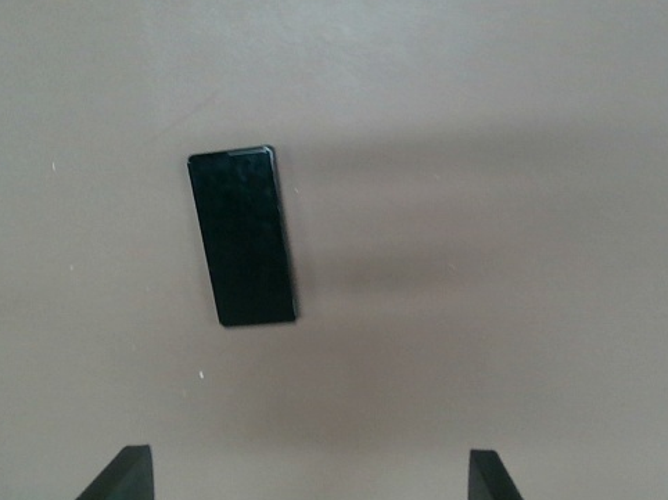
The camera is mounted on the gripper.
### How far from the camera would you say point column 190, row 470 is?
0.55 m

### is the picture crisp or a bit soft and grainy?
a bit soft and grainy

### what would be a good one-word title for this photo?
phone

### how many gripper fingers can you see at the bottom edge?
there are two gripper fingers.

### Which is the more distant of point column 47, row 101 and point column 459, row 489?
point column 459, row 489

